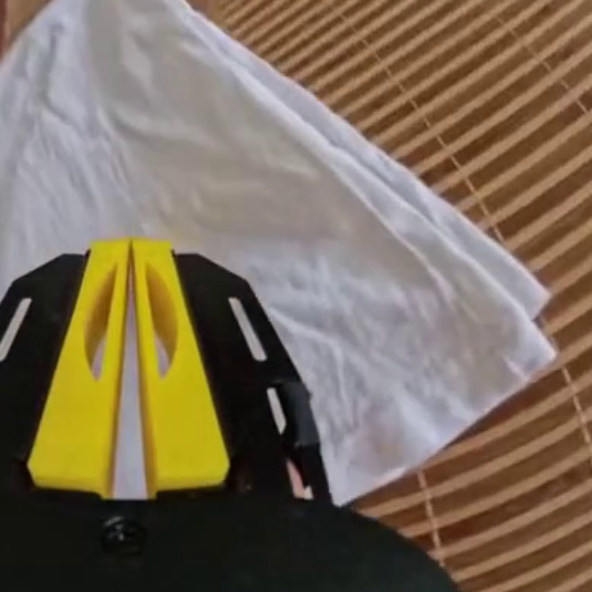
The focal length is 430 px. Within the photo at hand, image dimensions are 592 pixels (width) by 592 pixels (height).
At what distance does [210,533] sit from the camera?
0.053 meters

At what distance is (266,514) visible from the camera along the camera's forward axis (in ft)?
0.187

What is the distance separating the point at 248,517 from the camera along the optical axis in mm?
56

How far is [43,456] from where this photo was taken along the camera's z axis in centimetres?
5.8

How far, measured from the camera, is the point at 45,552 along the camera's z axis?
43 mm

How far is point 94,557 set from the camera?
45 mm

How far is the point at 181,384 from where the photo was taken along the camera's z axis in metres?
0.077
